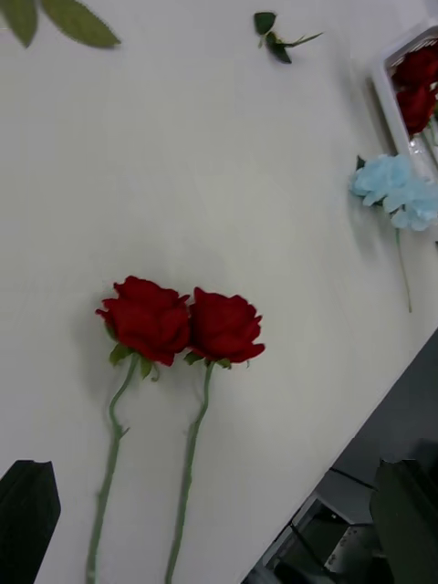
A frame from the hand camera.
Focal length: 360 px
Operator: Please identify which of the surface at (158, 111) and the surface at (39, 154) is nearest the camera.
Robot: surface at (39, 154)
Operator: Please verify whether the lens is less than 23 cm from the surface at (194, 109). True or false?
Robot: False.
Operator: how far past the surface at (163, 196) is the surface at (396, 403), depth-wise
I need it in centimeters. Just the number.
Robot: 160
